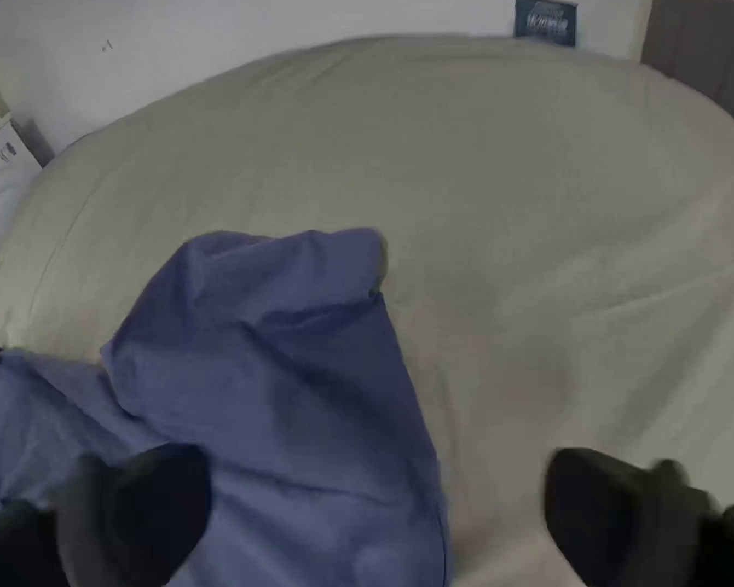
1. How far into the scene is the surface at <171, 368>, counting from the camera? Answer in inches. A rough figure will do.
About 8 in.
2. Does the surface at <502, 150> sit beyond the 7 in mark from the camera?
Yes.
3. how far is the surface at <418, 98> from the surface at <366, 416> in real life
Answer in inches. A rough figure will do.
About 13 in.
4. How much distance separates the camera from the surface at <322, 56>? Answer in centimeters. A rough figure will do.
About 49 cm.
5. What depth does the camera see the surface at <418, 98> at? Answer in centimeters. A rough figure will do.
About 31 cm.
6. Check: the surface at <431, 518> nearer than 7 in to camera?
Yes.
